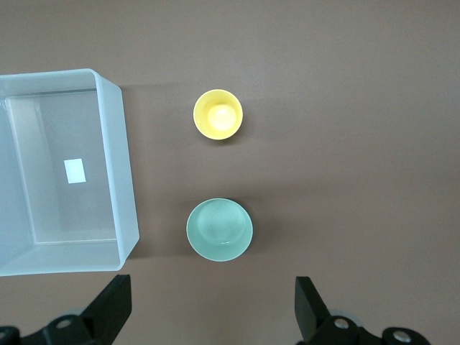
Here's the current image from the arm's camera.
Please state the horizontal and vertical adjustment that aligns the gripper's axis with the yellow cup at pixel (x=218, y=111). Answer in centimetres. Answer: Left 1.6 centimetres / up 14.8 centimetres.
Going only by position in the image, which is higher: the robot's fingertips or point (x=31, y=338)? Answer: The robot's fingertips.
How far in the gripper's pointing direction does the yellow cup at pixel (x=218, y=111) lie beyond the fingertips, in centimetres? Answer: ~36.1 centimetres.
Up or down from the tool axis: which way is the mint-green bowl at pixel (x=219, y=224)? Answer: Down.
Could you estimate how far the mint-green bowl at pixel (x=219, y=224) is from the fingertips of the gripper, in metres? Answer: ~0.387 metres.
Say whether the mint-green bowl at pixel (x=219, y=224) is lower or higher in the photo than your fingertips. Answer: Higher.
